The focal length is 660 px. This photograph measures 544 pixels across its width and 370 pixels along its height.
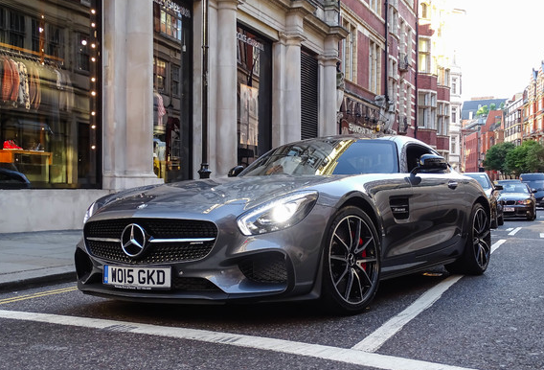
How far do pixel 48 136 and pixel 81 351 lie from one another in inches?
371

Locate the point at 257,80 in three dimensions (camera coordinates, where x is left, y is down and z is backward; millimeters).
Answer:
(470, -3287, -20795)

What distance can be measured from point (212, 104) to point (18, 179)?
22.4 ft

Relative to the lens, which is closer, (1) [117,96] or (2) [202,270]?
(2) [202,270]

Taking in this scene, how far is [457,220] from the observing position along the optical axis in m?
6.33

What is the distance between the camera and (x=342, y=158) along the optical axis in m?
5.56

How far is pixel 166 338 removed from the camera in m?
3.81

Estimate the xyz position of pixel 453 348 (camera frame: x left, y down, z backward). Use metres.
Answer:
(-1.01, 0.91, -3.68)

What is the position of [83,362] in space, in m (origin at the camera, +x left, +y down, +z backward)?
(0.95, 0.90, -3.32)

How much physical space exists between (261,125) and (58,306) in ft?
54.1

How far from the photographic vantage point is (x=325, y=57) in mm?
25747

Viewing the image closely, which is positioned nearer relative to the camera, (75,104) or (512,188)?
(75,104)

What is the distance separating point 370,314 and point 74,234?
7.93m

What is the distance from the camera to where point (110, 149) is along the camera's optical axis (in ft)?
43.1

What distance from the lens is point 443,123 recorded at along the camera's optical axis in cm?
5994

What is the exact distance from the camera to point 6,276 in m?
6.30

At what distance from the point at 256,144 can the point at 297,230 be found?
54.6 ft

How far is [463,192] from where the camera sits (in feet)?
21.5

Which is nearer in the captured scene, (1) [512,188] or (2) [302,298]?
(2) [302,298]

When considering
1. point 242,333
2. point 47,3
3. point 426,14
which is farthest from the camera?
point 426,14

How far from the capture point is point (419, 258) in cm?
555

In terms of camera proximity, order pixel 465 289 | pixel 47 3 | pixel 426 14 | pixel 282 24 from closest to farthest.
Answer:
pixel 465 289 → pixel 47 3 → pixel 282 24 → pixel 426 14

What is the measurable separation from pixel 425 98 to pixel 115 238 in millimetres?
52743
